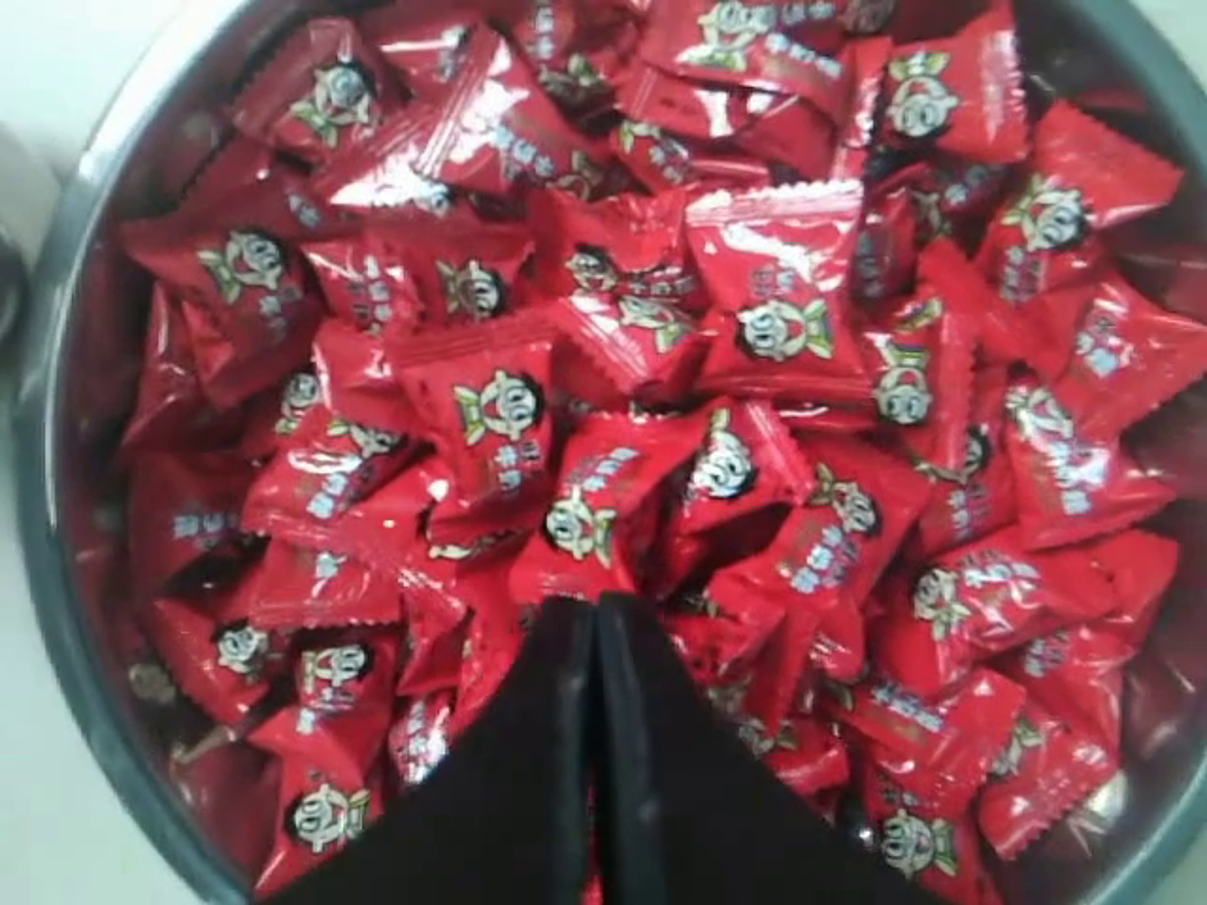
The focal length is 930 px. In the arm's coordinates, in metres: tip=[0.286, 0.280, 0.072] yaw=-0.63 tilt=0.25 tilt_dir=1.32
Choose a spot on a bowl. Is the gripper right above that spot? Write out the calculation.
Bowl: at (1091, 51)
Going straight down, the gripper lands at: (615, 567)
Error right in the picture ≈ 0.080 m
Error up in the picture ≈ 0.091 m
Picture right, in the arm's axes = (cos(yaw), sin(yaw)) = (cos(-0.63), sin(-0.63)) = (0.808, -0.589)
Picture up, in the arm's axes = (-sin(yaw), cos(yaw)) = (0.589, 0.808)
Move = error right * picture right + error up * picture up = 0.080 * (0.808, -0.589) + 0.091 * (0.589, 0.808) = (0.118, 0.026) m
Target = tip + move = (0.286, 0.280) + (0.118, 0.026) = (0.404, 0.306) m
Distance to move = sqrt(0.118^2 + 0.026^2) = 0.121 m
Lined up (within 0.02 m)? 0.121 >= 0.02, so no
